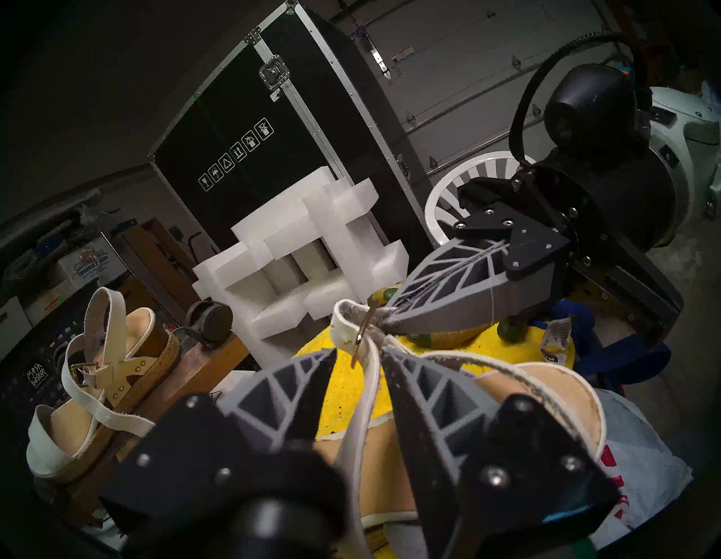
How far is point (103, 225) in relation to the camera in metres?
1.815

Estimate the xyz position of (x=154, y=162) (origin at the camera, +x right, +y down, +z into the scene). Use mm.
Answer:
(-1073, -599, 1272)

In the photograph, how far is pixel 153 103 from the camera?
2560 millimetres

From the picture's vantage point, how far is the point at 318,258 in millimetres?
1150

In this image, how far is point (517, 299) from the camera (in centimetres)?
13.9

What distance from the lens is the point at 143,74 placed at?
2.082 metres

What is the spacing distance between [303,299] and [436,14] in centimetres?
296.0

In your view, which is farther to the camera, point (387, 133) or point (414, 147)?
point (414, 147)

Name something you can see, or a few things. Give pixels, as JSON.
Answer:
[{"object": "thin ankle strap", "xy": [365, 382]}, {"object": "gold buckle", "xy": [360, 336]}]

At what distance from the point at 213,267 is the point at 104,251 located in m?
1.396

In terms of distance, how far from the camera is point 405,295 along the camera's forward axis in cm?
15.3

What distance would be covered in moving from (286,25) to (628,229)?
1211 mm

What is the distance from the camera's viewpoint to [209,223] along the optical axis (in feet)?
4.518

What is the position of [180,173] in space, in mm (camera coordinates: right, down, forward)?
(-899, -524, 1268)

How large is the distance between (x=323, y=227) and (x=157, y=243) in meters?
2.488

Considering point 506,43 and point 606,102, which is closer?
point 606,102

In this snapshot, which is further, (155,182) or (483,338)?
(155,182)

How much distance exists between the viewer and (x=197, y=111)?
3.552 ft
